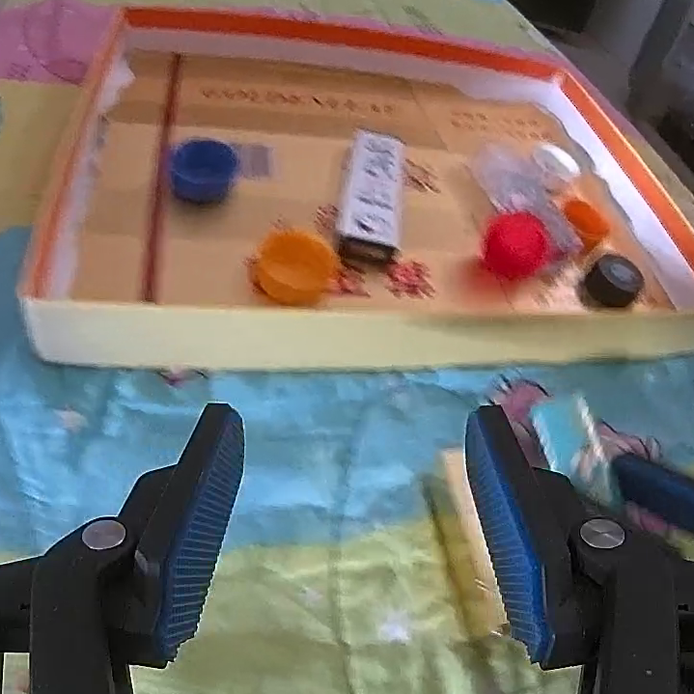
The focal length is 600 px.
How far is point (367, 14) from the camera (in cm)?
46.3
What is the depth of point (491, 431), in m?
0.109
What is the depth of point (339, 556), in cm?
16.1
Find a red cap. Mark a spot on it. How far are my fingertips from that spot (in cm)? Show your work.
Where the fingertips would meet: at (357, 420), depth: about 13.1 cm
Red cap: at (516, 245), depth: about 25.3 cm
Forward = object depth - fingertip depth = 25.3 - 13.1 = 12.2 cm
Right of the fingertips: about 6.9 cm
Down from the fingertips: about -4.3 cm
Distance = sqrt(forward^2 + right^2 + down^2) = sqrt(12.2^2 + 6.9^2 + (-4.3)^2) = 14.7 cm
